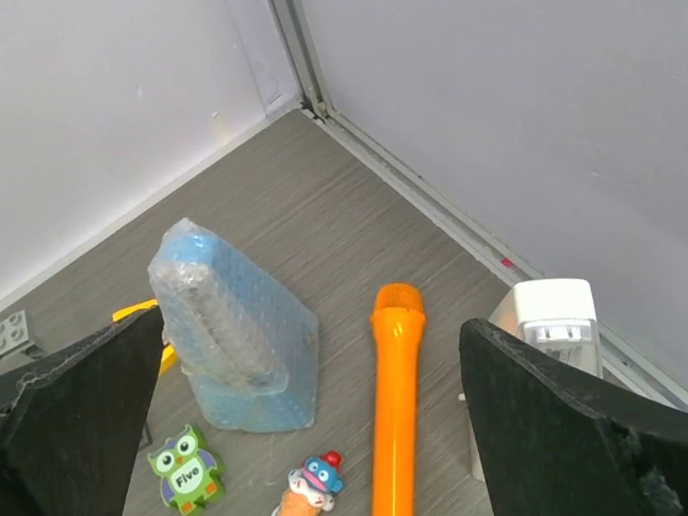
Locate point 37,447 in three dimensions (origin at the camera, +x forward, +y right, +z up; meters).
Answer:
(0.082, -0.049, -0.030)

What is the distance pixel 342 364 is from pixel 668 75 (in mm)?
336

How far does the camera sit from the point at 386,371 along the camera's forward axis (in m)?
0.449

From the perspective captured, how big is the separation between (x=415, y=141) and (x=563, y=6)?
26.9cm

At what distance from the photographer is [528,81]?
1.290 ft

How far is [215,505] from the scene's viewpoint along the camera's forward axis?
452 millimetres

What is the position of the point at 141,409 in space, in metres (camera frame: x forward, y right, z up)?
(0.131, -0.051, -0.038)

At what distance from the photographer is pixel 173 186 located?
0.694 m

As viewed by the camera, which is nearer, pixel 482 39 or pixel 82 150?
pixel 482 39

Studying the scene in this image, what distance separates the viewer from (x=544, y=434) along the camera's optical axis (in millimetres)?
95

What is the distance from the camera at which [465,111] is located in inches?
18.92

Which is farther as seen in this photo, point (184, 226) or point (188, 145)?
point (188, 145)

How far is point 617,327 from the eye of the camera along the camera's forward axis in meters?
0.487

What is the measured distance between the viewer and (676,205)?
350mm

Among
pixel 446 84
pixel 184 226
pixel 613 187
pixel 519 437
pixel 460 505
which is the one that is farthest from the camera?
pixel 446 84

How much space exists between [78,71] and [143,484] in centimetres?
42.8

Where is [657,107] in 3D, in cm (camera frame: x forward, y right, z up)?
(31.7, 18.2, 8.7)

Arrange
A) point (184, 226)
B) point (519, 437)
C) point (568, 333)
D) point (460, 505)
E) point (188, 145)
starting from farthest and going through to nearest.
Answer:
point (188, 145)
point (460, 505)
point (184, 226)
point (568, 333)
point (519, 437)

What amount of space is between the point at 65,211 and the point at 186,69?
0.230 metres

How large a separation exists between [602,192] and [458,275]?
164mm

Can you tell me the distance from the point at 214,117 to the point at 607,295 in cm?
50.3

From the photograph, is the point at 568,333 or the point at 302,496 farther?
the point at 302,496

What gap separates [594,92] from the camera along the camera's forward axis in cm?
34.9
